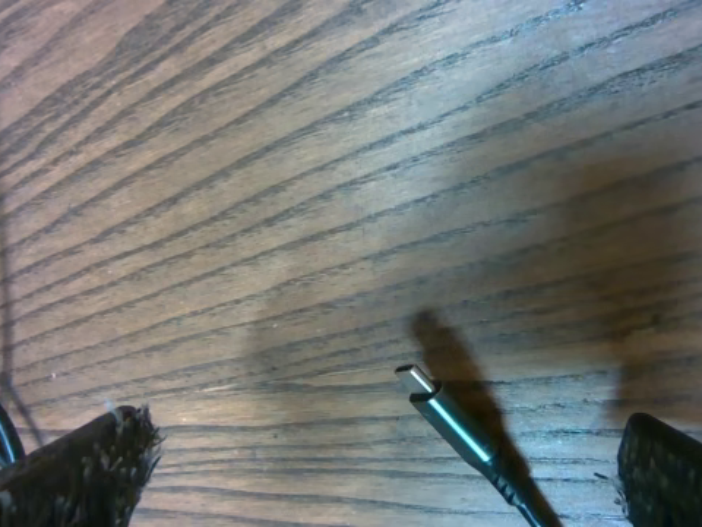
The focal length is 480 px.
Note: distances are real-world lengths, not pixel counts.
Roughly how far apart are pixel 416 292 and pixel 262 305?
0.143 feet

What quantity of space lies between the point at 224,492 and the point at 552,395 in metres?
0.106

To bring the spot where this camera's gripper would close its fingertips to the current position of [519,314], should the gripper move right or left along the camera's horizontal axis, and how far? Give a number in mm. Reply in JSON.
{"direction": "right", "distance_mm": 30}

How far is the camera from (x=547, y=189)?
0.316ft

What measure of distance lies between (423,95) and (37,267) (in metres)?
0.137

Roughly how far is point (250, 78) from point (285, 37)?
0.013 meters

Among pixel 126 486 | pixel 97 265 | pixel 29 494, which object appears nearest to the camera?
pixel 29 494

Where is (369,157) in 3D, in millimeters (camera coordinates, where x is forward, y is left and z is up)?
(110, -4, 25)

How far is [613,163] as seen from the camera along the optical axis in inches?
3.56

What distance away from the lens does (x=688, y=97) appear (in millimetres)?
83

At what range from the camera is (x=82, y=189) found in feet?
0.482

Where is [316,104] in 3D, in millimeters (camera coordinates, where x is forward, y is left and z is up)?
(112, 8, 37)

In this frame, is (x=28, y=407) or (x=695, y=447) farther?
(x=28, y=407)

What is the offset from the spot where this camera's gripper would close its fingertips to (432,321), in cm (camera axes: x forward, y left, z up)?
(1.8, -1.1, 2.1)

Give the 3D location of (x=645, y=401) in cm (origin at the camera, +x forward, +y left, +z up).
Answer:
(9.7, -6.4, -3.0)

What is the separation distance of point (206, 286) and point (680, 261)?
116mm

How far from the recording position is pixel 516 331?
4.14 inches

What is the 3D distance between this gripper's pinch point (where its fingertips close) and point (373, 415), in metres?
0.030

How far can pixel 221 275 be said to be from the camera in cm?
13.4

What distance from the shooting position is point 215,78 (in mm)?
122

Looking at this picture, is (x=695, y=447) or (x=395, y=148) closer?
(x=695, y=447)

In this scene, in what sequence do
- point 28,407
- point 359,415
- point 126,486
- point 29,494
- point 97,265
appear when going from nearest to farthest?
point 29,494 < point 126,486 < point 359,415 < point 97,265 < point 28,407

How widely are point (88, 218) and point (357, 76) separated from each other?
9.5 centimetres

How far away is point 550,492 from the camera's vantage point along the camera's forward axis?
110 mm

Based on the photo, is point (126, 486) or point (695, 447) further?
point (126, 486)

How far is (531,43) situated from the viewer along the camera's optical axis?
0.301 ft

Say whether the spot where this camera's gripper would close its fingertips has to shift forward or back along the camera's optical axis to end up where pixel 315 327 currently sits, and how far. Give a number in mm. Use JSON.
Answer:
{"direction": "forward", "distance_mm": 31}
